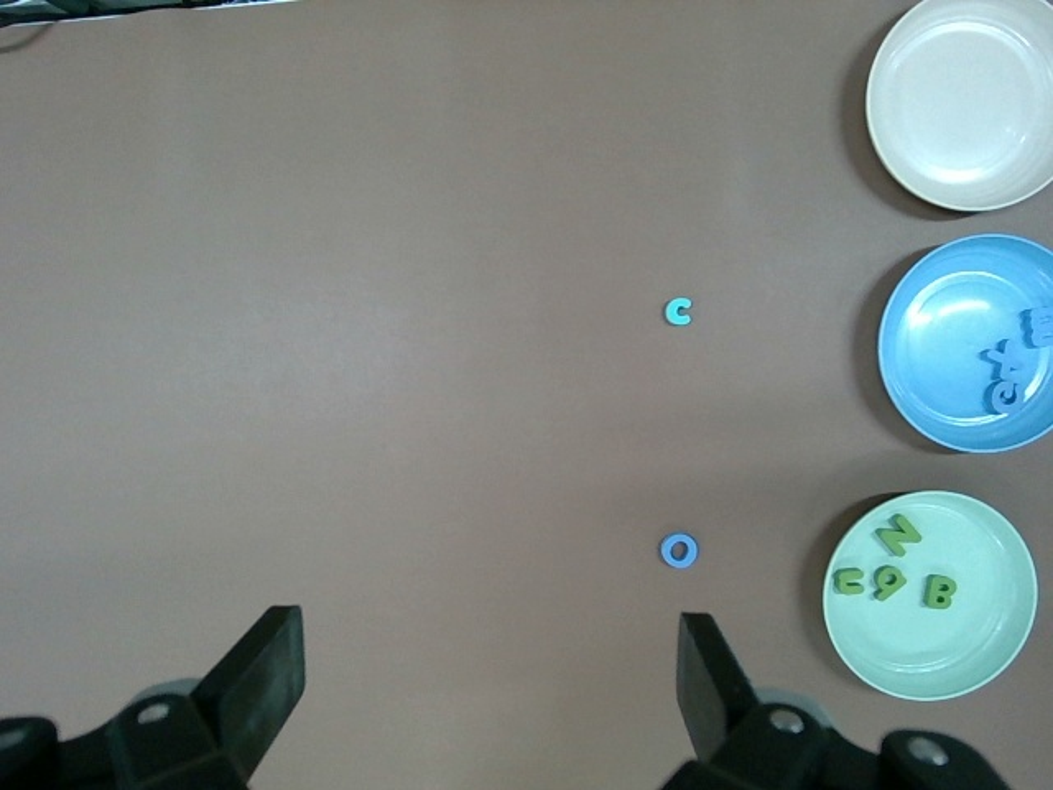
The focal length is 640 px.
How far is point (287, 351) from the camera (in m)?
0.597
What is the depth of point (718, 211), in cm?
58.9
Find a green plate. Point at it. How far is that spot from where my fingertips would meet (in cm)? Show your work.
Where the fingertips would meet: pixel (491, 643), depth ~ 16.4 cm
Green plate: pixel (933, 637), depth ~ 60.2 cm
Ahead = object depth - fingertip depth = 60.2 - 16.4 = 43.8 cm
Right of the fingertips ~ 39.4 cm
Down from the fingertips ~ 16.3 cm
Straight-line distance = sqrt(ahead**2 + right**2 + down**2) = sqrt(43.8**2 + 39.4**2 + 16.3**2) = 61.1 cm
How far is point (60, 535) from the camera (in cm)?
60.7
